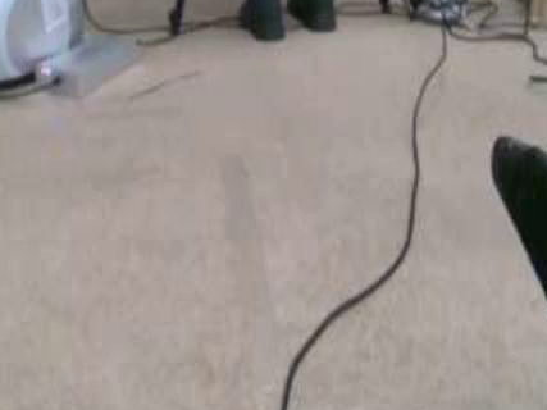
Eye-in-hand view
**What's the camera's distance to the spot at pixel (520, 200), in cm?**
12.7 centimetres.

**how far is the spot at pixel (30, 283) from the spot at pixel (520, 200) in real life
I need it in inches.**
31.1 inches.

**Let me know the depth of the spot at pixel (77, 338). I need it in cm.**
74.6 centimetres.

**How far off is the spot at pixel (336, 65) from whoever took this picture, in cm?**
150.9 centimetres.

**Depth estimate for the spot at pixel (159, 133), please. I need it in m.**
1.187 metres.

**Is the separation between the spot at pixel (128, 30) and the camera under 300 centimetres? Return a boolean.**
True

